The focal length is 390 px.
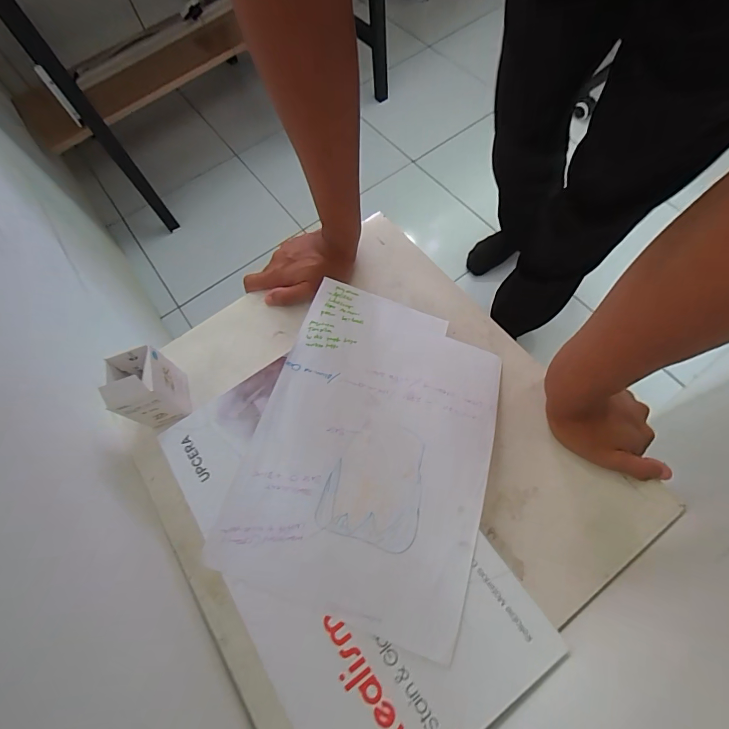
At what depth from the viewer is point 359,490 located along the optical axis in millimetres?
339

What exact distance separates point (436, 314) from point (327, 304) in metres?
0.124

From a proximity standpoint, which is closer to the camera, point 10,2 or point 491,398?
point 491,398

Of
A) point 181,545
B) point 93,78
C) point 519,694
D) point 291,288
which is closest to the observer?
point 519,694

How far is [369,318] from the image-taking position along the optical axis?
41.4 centimetres

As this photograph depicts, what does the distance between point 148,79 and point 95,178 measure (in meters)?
0.350

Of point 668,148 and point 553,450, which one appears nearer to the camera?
point 553,450

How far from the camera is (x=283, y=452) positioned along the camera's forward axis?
0.358 m

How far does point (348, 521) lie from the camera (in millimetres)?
330

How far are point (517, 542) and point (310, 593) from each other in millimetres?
184

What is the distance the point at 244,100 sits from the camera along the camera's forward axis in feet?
4.645

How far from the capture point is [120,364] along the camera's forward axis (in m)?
0.378

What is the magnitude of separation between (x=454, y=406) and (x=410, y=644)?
19.2 centimetres

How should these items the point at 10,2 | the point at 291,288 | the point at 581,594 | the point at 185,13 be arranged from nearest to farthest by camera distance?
1. the point at 581,594
2. the point at 291,288
3. the point at 10,2
4. the point at 185,13

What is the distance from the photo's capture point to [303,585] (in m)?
0.314

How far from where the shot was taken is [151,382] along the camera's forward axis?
0.357m

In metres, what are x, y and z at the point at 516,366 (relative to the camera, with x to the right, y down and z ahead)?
(0.158, 0.002, 0.409)

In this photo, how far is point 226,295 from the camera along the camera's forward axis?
1.133 meters

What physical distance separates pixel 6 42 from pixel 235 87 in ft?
2.030

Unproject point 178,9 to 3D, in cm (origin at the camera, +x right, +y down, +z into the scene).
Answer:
(-54.9, -104.9, 116.7)

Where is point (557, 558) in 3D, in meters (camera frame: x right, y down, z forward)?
(0.168, 0.168, 0.343)

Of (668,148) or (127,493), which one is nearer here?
(127,493)

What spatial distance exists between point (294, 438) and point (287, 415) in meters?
0.023
